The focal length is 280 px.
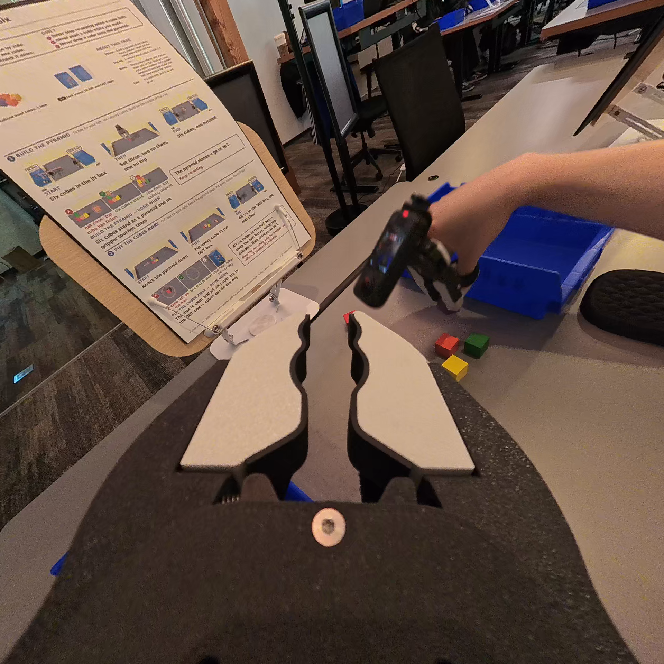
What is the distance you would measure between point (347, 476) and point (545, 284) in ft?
1.200

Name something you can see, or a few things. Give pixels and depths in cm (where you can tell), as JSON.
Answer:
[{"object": "red cube", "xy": [347, 316]}, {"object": "blue bin", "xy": [532, 266]}, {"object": "instruction board", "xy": [144, 186], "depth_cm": 37.1}]

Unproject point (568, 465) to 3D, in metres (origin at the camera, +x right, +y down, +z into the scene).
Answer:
(0.257, 0.145, 0.303)

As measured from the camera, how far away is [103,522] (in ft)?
0.173

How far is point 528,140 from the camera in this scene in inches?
35.22

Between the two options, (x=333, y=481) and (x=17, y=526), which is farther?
(x=17, y=526)

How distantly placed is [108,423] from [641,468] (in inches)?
84.35

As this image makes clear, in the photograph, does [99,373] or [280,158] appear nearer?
[280,158]

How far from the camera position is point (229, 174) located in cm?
43.1

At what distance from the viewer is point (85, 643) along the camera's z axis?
1.46 inches

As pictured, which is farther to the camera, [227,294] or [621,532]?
[227,294]

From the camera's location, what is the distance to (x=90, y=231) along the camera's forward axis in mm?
341

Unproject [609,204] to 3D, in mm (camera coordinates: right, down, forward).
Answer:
(266, -123, 267)

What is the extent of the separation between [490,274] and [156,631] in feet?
1.593

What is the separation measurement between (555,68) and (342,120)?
1.181 m

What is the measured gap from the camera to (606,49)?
1.237 m

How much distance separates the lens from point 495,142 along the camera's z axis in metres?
0.957

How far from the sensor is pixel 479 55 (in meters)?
4.209
